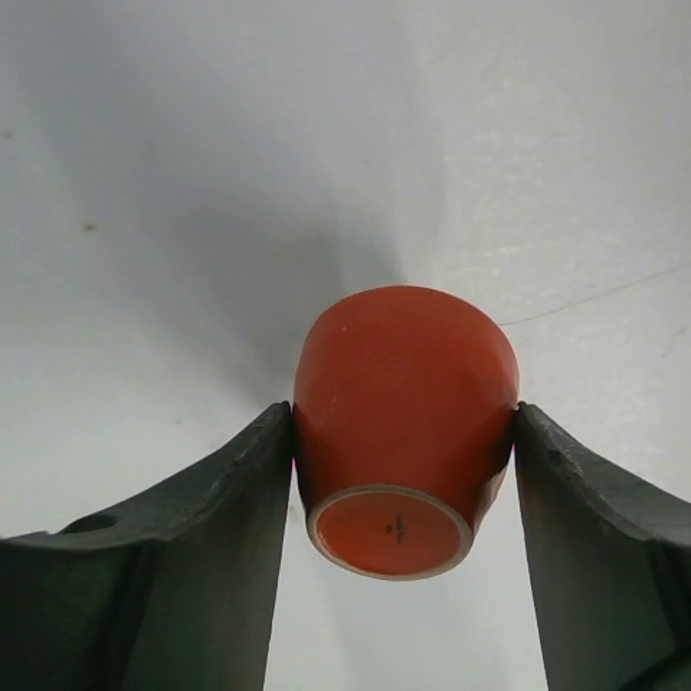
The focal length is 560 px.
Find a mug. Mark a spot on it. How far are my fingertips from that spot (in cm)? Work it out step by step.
Where the fingertips would meet: pixel (406, 407), depth ≈ 14.9 cm
Mug: pixel (405, 402), depth ≈ 12.1 cm
Ahead = object depth − fingertip depth = 12.1 − 14.9 = -2.8 cm
Right of the fingertips ≈ 0.0 cm
Down from the fingertips ≈ -0.5 cm
Total distance = √(ahead² + right² + down²) = √((-2.8)² + 0.0² + (-0.5)²) = 2.8 cm
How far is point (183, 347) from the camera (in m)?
0.173
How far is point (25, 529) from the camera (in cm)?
18.9
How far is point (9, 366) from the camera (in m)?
0.161
